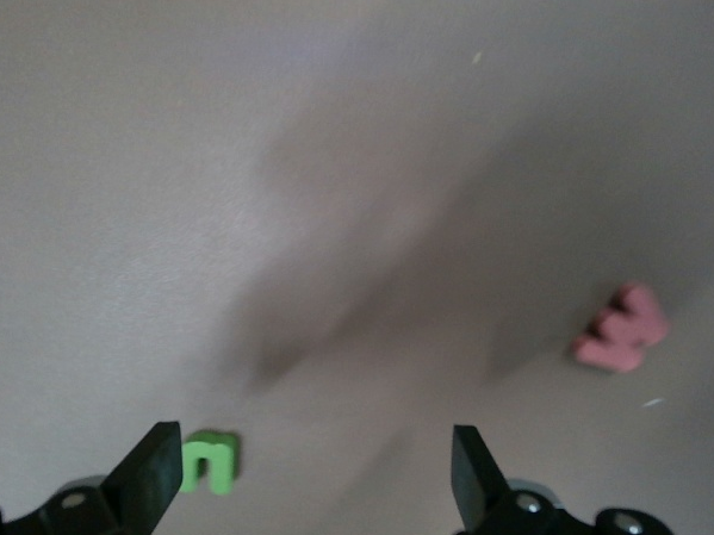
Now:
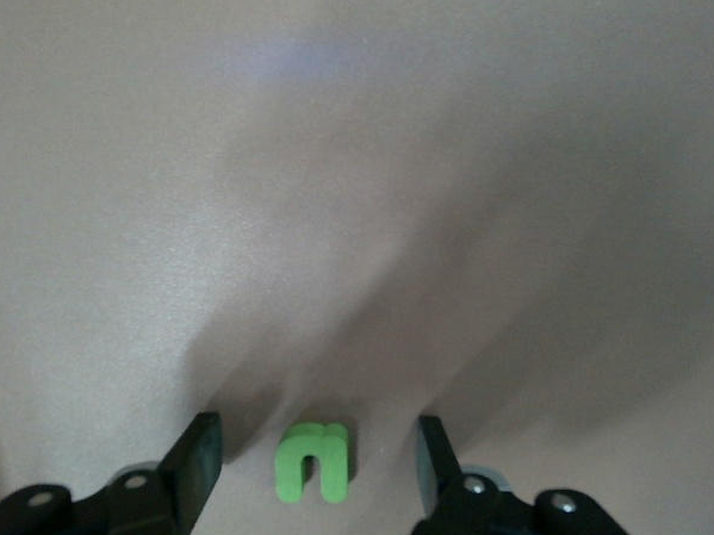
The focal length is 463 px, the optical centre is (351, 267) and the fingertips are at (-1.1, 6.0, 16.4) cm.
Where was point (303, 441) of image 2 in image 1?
[198, 446]
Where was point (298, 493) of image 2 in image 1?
[192, 486]
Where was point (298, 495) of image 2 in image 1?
[192, 487]
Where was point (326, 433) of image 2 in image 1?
[217, 441]
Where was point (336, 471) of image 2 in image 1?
[223, 471]
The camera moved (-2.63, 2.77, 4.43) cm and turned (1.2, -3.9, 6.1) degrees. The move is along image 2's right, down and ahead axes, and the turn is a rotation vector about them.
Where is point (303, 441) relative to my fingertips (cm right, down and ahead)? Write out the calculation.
Match in image 1: (198, 446)
Lens distortion: small
Without the rotation = (198, 446) rotated by (-1.2, 3.9, -6.1) degrees = (251, 467)
Disparity in x = 251 − 303 = -52 px
Pixels from centre = 251 − 351 = -100 px
Depth = (focal length × move right − pixels from centre × move ahead) ÷ disparity = (463 × (-2.63) − (-100) × 4.43) ÷ (-52) = (-1217.69 − (-443)) ÷ (-52) = -774.69 ÷ (-52) = 14.9 cm
Right of the camera = (x − centre x) × depth ÷ focal length = (303 − 351) × 14.9 ÷ 463 = -1.5 cm
Down from the camera = (y − centre y) × depth ÷ focal length = (441 − 267) × 14.9 ÷ 463 = 5.6 cm
From the fingertips = (right, down, depth) − fingertips = (-1.5, 5.6, 14.9) − (-1.1, 6.0, 16.4) = (-0.4, -0.4, -1.5) cm
Between the fingers? yes
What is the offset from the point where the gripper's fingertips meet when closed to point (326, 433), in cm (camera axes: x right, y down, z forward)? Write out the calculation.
Match in image 1: (217, 441)
Lens distortion: small
Without the rotation = (217, 441) rotated by (-1.2, 3.9, -6.1) degrees = (269, 461)
Disparity in x = 269 − 326 = -57 px
Pixels from centre = 269 − 351 = -82 px
Depth = (focal length × move right − pixels from centre × move ahead) ÷ disparity = (463 × (-2.63) − (-82) × 4.43) ÷ (-57) = (-1217.69 − (-363.26)) ÷ (-57) = -854.43 ÷ (-57) = 15.0 cm
Right of the camera = (x − centre x) × depth ÷ focal length = (326 − 351) × 15.0 ÷ 463 = -0.8 cm
Down from the camera = (y − centre y) × depth ÷ focal length = (433 − 267) × 15.0 ÷ 463 = 5.4 cm
From the fingertips = (right, down, depth) − fingertips = (-0.8, 5.4, 15.0) − (-1.1, 6.0, 16.4) = (0.3, -0.6, -1.4) cm
Between the fingers? yes
